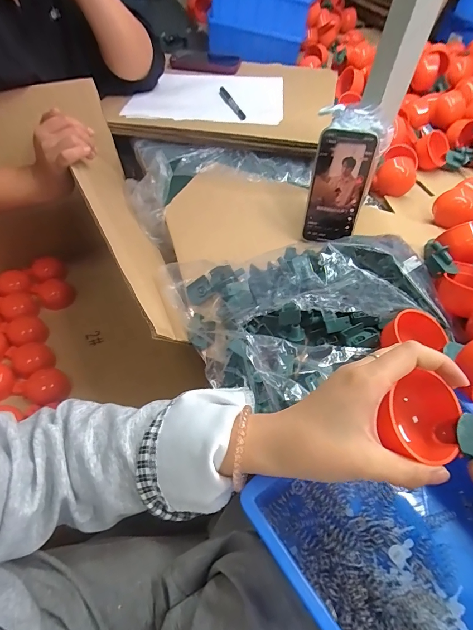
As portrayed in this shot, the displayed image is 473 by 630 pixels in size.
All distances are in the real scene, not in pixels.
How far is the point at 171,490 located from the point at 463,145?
0.833 metres

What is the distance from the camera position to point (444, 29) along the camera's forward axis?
1133 mm

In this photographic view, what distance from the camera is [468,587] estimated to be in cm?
27.3

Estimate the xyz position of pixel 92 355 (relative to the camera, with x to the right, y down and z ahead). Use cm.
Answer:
(-26.7, 7.8, 63.9)

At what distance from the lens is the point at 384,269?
16.81 inches

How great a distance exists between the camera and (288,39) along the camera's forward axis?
954 millimetres

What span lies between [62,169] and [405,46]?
0.483 metres

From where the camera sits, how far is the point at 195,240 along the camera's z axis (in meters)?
0.646

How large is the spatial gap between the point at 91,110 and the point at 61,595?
0.779 meters

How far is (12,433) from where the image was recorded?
0.255 meters

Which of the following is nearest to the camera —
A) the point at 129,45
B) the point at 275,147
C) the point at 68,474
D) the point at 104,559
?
the point at 68,474

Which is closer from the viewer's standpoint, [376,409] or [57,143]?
[376,409]

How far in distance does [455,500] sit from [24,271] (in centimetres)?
78.6

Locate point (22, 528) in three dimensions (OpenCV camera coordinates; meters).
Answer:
(-0.154, 0.155, 0.241)

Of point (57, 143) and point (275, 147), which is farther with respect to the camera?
point (275, 147)

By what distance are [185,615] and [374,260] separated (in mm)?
444

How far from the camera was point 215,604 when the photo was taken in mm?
322

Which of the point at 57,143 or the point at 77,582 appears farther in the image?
the point at 57,143

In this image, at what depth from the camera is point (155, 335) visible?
34.8 centimetres

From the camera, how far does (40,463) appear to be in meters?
0.263

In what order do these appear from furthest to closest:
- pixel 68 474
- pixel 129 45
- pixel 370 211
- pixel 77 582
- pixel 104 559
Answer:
1. pixel 129 45
2. pixel 370 211
3. pixel 104 559
4. pixel 77 582
5. pixel 68 474

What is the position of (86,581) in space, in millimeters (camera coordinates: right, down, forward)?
(-173, 308, 381)

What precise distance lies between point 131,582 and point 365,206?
2.099ft
